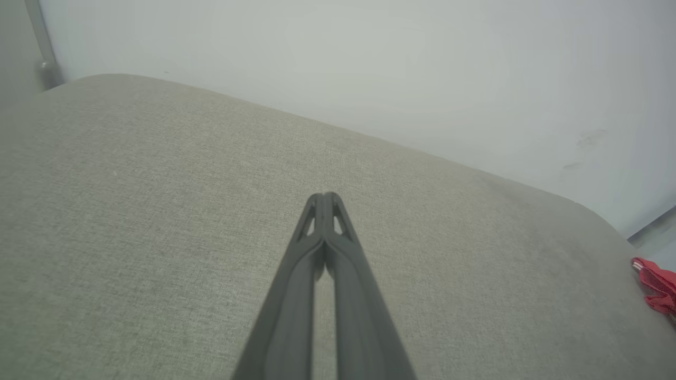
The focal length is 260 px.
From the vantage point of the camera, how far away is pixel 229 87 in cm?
63.7

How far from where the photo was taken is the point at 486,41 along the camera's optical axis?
1.816 ft

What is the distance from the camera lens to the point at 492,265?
30.3 cm

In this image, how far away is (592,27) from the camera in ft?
1.73

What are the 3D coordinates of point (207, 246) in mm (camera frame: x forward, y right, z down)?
(220, -110, 57)

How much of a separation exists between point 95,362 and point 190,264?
79 millimetres

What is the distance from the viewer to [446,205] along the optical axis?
37.0cm

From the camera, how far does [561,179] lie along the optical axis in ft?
2.52

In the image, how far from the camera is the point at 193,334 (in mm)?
173

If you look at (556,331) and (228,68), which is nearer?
(556,331)

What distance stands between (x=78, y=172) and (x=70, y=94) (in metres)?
0.20

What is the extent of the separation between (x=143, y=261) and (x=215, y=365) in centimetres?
9.6

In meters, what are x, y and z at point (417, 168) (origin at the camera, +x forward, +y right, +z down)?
(0.437, 0.137, -0.021)

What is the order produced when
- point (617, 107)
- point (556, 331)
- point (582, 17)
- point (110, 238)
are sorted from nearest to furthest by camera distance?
point (110, 238) < point (556, 331) < point (582, 17) < point (617, 107)

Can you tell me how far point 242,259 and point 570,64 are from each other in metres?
0.79

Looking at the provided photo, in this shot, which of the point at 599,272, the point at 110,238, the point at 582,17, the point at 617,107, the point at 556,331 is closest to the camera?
the point at 110,238

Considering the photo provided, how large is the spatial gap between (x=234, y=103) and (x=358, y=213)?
0.31 metres

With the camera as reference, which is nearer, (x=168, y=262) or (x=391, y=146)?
(x=168, y=262)

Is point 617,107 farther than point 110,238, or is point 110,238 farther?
point 617,107

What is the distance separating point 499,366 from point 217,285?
0.832ft

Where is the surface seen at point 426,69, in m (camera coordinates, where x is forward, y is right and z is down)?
(0.594, 0.208, -0.258)

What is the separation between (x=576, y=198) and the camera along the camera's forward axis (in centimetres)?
80.8

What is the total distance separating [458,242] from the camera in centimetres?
31.5
